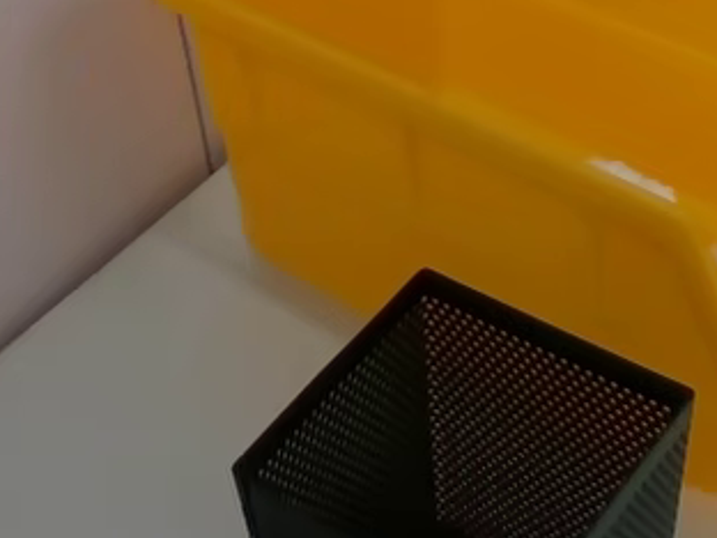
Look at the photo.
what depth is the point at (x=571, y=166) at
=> Approx. 334 mm
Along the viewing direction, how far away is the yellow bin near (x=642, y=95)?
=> Approx. 477 mm
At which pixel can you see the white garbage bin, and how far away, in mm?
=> I can't find the white garbage bin in this picture.
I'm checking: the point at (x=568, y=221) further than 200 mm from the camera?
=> Yes
